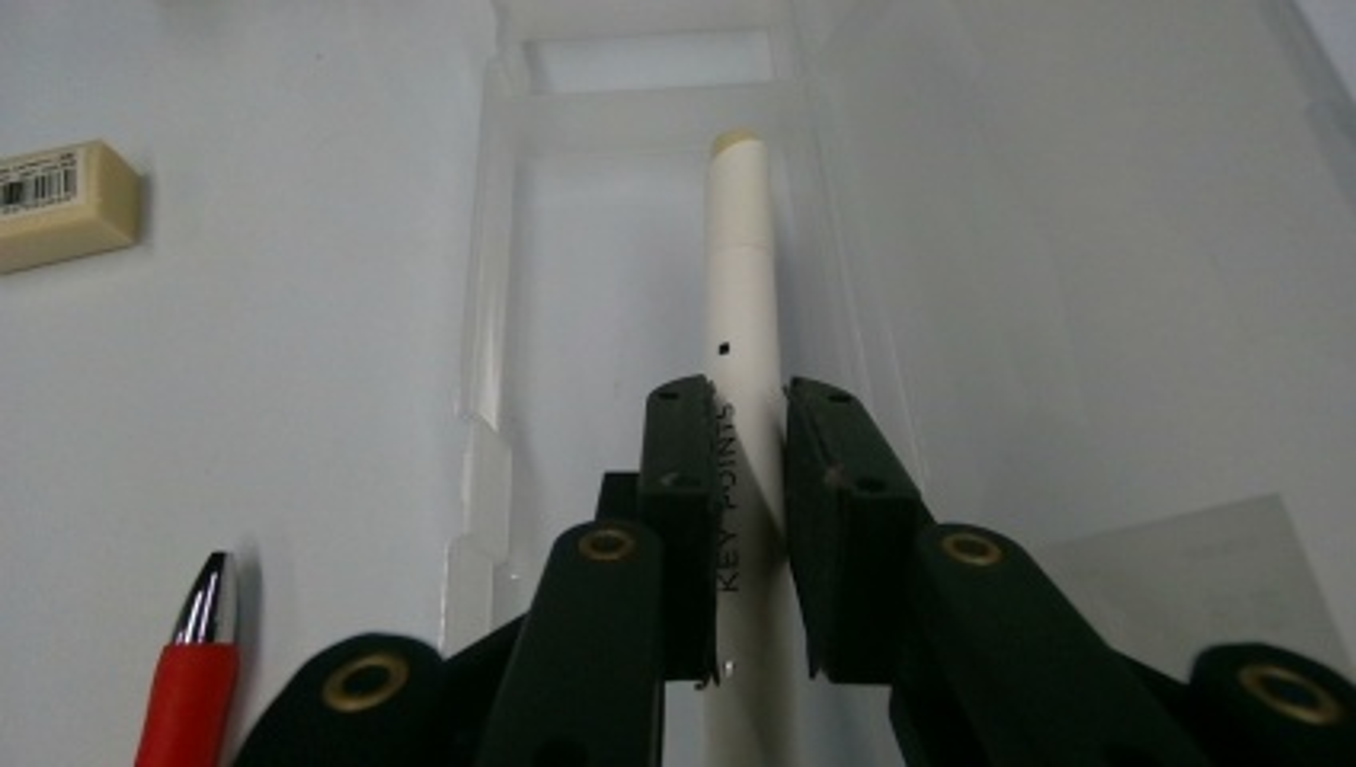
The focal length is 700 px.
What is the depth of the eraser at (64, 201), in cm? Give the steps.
Real span: about 2.4 cm
Endpoints: (55, 151), (76, 258)
Span in pixels = sqrt((76 - 55)^2 + (258 - 151)^2) = 109 px
Depth = focal length * real span / span in pixels = 700 * 2.4 / 109 = 15.4 cm
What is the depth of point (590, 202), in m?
0.166
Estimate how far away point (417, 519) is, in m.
0.136
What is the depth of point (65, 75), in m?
0.186
